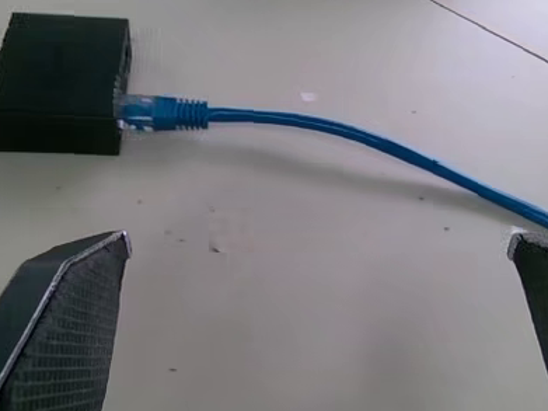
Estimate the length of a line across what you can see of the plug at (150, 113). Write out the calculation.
True span ≈ 3.1 cm
Opposite edges: (119, 112), (209, 116)
Span in the image = sqrt((209 - 119)^2 + (116 - 112)^2) = 90 px
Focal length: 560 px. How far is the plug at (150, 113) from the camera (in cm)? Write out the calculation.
Distance = focal length * true span / span in the image = 560 * 3.1 / 90 = 19.3 cm
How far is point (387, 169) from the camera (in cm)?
19.9
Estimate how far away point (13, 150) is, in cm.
19.1
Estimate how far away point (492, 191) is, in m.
0.192
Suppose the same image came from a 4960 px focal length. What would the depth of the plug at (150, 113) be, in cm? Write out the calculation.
Distance = focal length * true span / span in the image = 4960 * 3.1 / 90 = 170.8 cm
